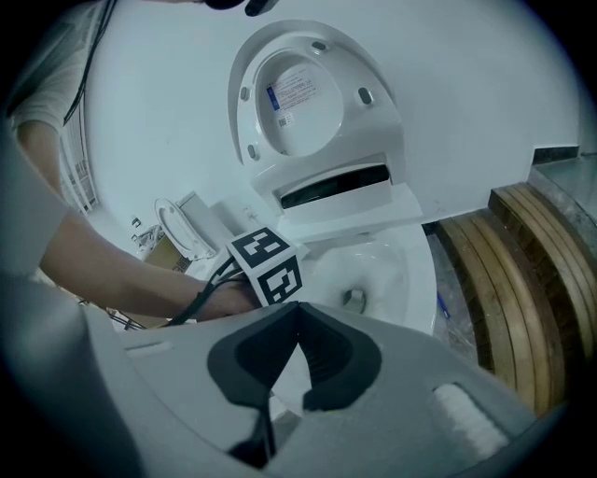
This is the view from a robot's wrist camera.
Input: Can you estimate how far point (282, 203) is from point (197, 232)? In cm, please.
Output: 48.3 cm
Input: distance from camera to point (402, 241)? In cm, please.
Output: 26.1 cm
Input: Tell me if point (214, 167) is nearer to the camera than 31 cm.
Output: no
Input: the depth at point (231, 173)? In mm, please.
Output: 603 mm
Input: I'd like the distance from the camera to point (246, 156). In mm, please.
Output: 345 mm
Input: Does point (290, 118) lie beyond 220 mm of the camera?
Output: yes
